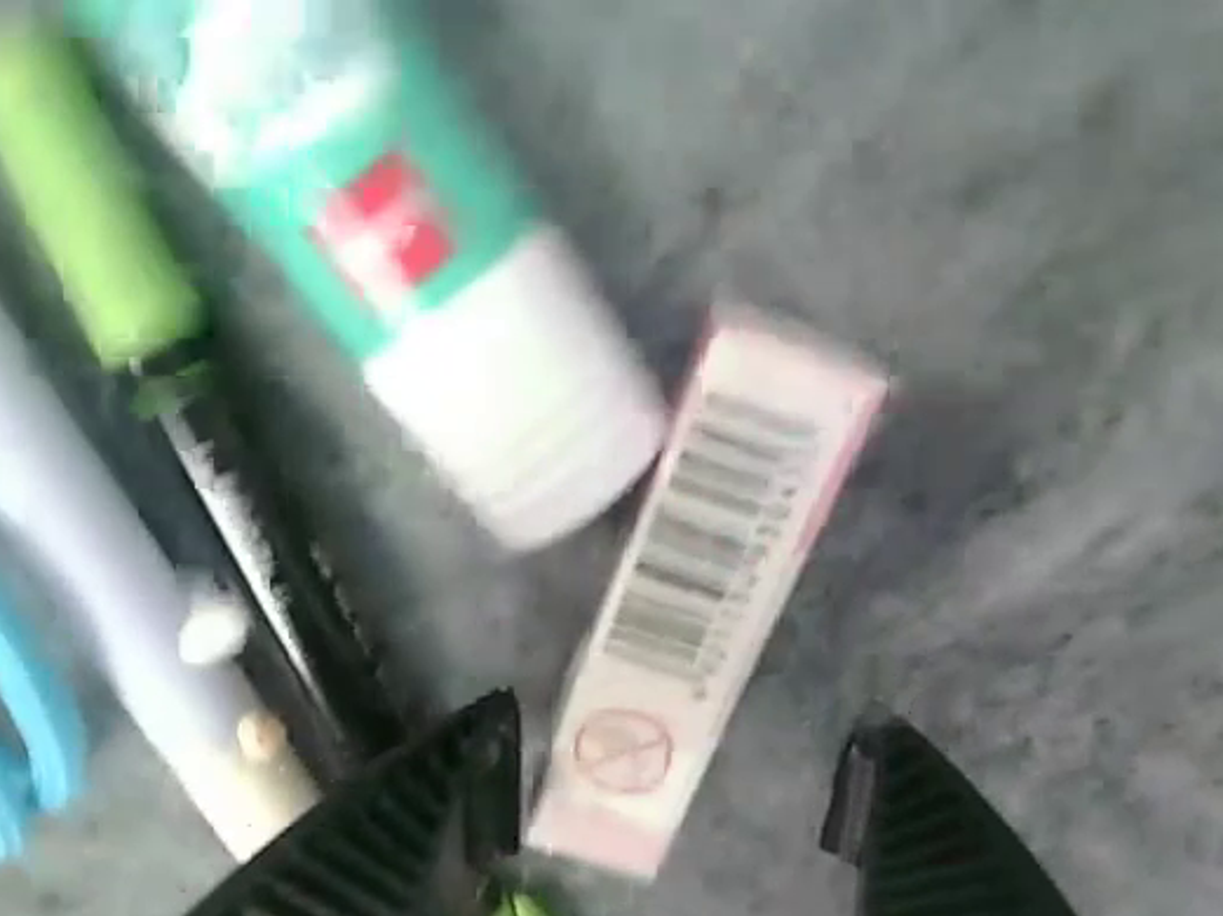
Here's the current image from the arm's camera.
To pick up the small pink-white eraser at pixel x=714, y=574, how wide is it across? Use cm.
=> Best guess: 1.6 cm.
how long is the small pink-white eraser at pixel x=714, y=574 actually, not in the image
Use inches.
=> close to 2.4 in
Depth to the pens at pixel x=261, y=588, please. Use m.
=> It's 0.110 m away.
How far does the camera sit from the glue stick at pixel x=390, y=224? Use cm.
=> Approximately 8.4 cm.
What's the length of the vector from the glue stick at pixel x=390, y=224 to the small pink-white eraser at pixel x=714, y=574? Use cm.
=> I get 4.2 cm.
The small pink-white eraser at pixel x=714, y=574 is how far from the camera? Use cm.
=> Close to 10.0 cm.
